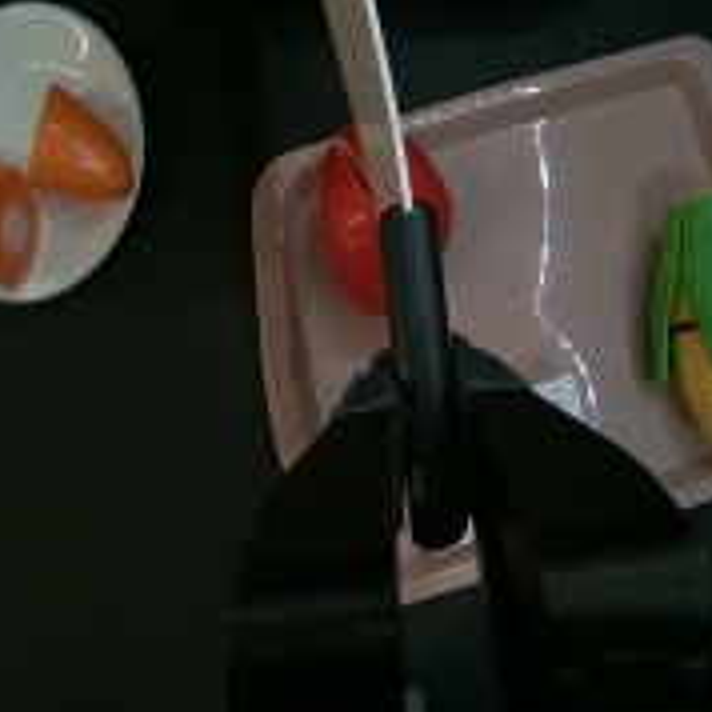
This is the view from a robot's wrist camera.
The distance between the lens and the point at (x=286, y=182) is 26.3cm.
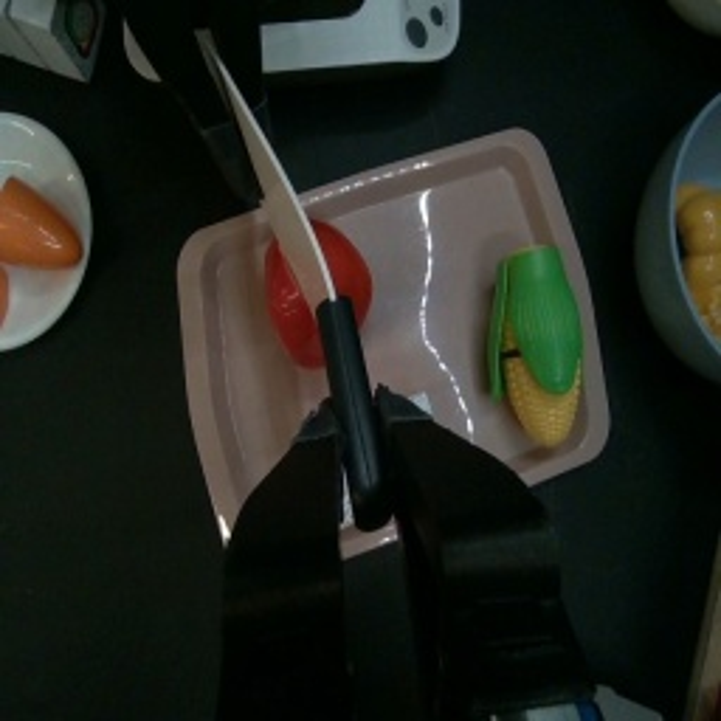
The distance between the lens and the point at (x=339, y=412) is 11.8cm.
